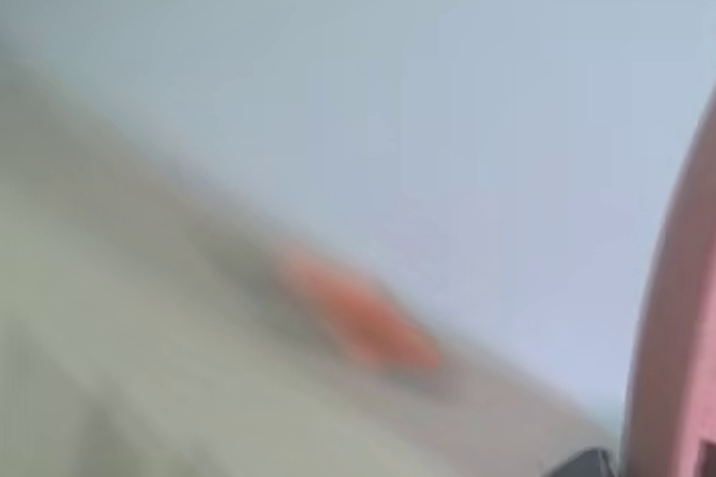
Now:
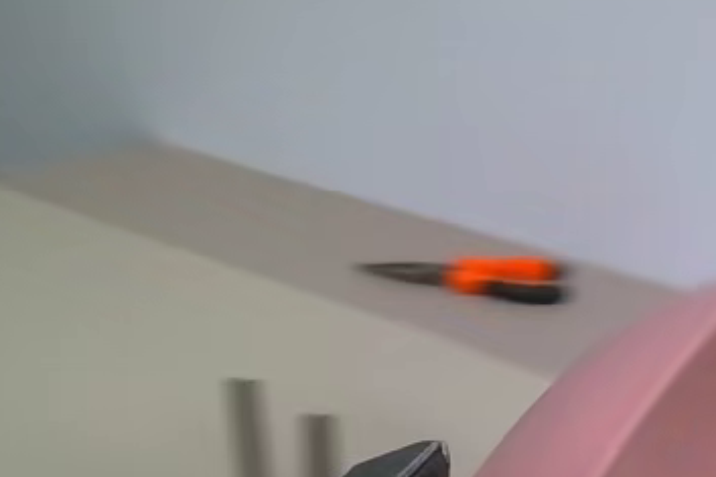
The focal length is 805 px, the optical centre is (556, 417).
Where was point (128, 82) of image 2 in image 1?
[29, 41]
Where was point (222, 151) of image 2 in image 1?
[117, 141]
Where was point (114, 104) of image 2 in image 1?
[6, 58]
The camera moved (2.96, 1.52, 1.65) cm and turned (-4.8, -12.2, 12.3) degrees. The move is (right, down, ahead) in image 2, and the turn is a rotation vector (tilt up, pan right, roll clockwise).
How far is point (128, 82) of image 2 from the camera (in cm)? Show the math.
In image 1: (29, 41)
Lens distortion: too large to triangulate
Estimated depth ≈ 82.8 cm
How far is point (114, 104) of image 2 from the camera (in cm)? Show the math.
In image 1: (6, 58)
Lens distortion: too large to triangulate
Estimated depth ≈ 84.3 cm
